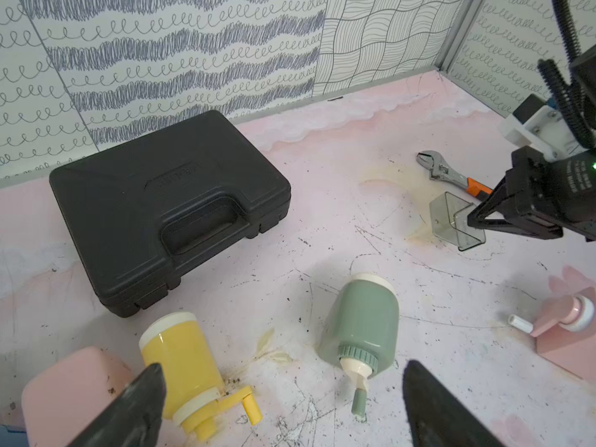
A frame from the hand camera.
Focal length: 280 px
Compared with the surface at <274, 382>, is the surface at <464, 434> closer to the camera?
Yes.
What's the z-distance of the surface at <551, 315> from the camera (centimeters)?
31.7 centimetres.
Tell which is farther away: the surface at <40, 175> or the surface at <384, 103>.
The surface at <384, 103>.
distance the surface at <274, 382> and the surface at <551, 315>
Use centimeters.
29.9 centimetres.
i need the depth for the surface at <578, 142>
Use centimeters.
26.8 centimetres.
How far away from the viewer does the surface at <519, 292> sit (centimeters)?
37.7 centimetres.
